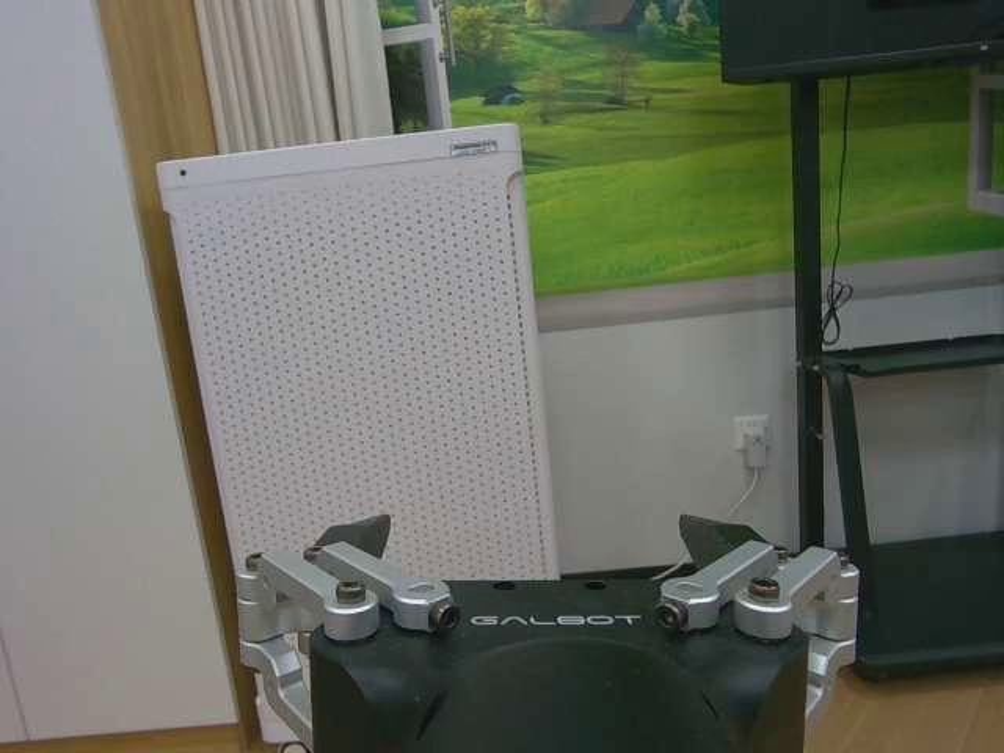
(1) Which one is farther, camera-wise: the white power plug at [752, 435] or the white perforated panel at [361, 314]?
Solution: The white power plug.
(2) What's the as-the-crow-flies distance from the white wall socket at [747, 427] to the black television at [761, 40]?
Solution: 85.0 cm.
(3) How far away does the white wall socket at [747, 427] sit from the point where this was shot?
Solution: 152.1 cm.
